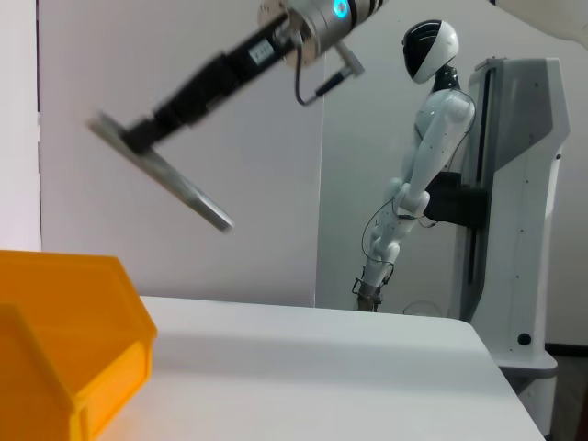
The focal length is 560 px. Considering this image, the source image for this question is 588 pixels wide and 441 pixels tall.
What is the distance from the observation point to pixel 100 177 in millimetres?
800

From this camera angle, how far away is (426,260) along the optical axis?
2164mm

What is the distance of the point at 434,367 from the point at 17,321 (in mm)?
385

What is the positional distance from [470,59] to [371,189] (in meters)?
0.653

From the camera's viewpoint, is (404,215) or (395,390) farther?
(404,215)

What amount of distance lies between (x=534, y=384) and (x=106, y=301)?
1547 mm

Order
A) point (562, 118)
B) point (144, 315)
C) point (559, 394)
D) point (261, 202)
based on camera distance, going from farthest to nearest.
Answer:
point (559, 394) → point (562, 118) → point (261, 202) → point (144, 315)

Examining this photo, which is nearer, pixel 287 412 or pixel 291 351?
pixel 287 412

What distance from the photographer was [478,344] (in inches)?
24.50

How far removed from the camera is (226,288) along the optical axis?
80.5 centimetres

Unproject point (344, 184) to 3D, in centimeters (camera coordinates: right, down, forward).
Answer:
(23.2, -15.9, 229.8)

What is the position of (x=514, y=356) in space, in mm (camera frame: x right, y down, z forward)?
(697, 409, 1733)

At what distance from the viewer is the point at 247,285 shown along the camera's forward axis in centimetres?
80.2

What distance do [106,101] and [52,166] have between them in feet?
0.399

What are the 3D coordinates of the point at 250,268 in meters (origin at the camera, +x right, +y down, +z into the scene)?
(-0.053, 0.066, 0.799)

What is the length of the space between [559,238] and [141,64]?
83.27 inches

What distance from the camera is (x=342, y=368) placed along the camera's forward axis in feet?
1.766

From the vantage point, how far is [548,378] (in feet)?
5.418

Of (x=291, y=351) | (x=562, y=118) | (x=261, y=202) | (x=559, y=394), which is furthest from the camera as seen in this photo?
(x=559, y=394)

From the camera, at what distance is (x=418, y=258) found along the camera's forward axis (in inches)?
85.35

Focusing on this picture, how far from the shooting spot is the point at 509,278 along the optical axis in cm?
178.3

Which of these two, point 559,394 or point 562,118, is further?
point 559,394

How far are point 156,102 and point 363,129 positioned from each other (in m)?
1.583
